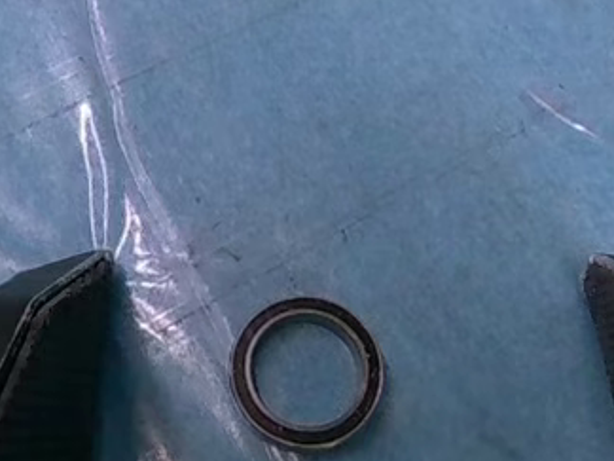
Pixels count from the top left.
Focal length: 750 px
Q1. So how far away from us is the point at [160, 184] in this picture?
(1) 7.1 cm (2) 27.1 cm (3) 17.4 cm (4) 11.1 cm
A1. 4

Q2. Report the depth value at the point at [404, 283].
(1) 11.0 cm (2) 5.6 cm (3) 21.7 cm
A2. 1

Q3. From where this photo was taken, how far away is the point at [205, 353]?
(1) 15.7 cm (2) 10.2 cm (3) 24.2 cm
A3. 2

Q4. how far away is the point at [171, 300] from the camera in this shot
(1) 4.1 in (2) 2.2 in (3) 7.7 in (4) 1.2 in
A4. 1

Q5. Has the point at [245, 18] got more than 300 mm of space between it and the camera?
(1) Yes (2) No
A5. 2

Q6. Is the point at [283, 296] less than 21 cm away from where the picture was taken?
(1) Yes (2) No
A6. 1

